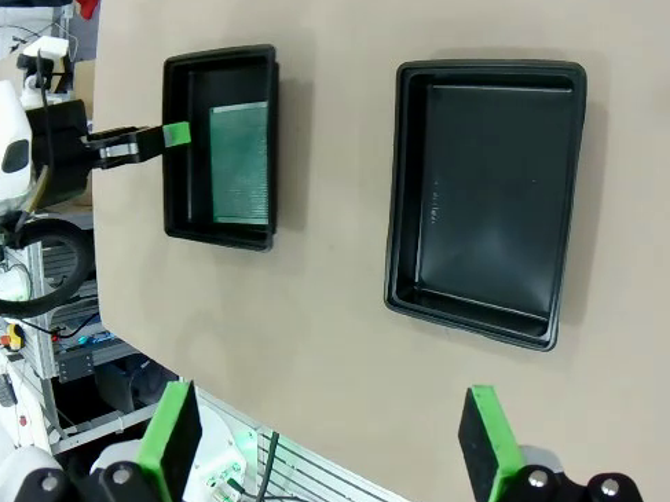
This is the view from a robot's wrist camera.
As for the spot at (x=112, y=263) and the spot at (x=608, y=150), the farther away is the spot at (x=112, y=263).
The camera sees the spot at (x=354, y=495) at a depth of 0.66 meters.
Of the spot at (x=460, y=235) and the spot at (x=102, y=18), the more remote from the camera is the spot at (x=102, y=18).
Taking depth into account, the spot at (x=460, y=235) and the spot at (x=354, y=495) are 0.48 meters apart.
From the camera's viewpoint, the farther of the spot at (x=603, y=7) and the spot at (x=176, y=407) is the spot at (x=603, y=7).
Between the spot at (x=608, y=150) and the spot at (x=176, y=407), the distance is 0.31 meters.
